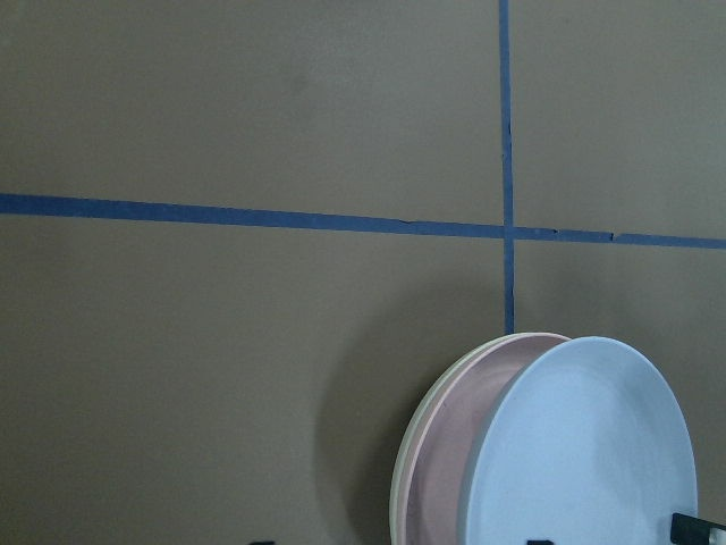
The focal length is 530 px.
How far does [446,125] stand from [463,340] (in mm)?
161

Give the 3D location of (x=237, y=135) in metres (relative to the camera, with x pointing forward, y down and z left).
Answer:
(0.320, -0.085, 0.076)

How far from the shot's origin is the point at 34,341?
269mm

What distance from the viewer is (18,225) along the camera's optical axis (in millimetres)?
267

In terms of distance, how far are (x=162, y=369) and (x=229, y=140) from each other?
5.50 inches

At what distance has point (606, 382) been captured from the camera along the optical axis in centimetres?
36.9

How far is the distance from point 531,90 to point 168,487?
0.393 meters

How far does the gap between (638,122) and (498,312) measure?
249mm

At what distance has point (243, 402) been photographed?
0.318 m

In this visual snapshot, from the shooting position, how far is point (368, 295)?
35.9cm

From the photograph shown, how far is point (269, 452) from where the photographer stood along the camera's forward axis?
32.5 centimetres

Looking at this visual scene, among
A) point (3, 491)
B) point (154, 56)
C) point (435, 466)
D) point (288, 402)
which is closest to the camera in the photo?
point (3, 491)

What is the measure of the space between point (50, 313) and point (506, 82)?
359mm

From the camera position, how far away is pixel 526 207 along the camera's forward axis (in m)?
0.430

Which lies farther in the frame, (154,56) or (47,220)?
(154,56)

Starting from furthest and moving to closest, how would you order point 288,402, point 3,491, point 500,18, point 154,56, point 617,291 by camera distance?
point 617,291 → point 500,18 → point 288,402 → point 154,56 → point 3,491

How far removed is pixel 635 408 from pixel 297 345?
245 millimetres

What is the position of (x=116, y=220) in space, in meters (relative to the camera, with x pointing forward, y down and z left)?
(0.288, -0.030, 0.135)

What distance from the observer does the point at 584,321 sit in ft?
1.505

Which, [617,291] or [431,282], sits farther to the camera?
[617,291]

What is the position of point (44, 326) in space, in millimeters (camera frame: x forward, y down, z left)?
(271, 26, 164)

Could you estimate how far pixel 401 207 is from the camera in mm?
373

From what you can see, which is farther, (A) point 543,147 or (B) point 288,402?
(A) point 543,147
